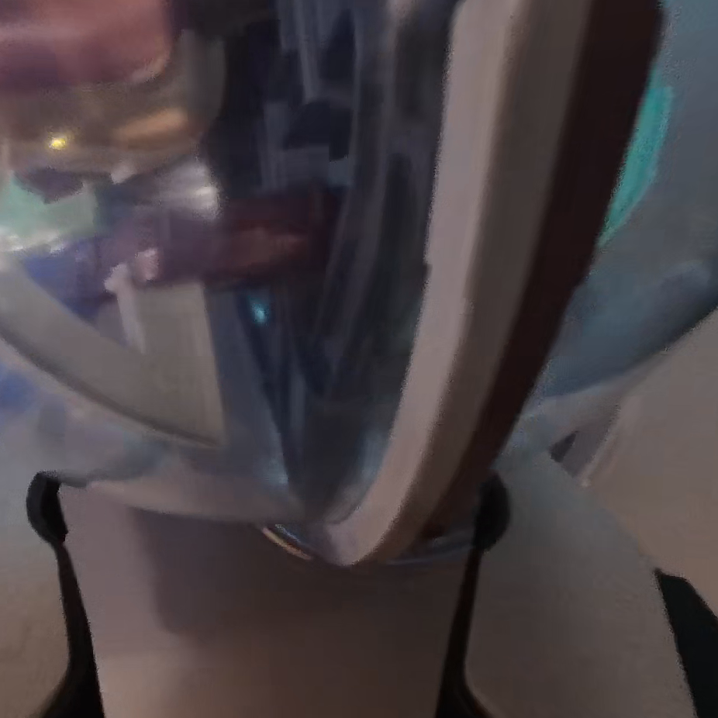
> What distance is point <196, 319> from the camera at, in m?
I'd say 0.064 m.
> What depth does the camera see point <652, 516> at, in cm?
I'd say 14.3 cm.
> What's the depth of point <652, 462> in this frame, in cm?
I'd say 14.8 cm.
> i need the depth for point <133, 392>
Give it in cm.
Approximately 6.4 cm.
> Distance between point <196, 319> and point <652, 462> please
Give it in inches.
That's roughly 4.7 in.
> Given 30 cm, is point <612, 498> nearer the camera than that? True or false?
True.
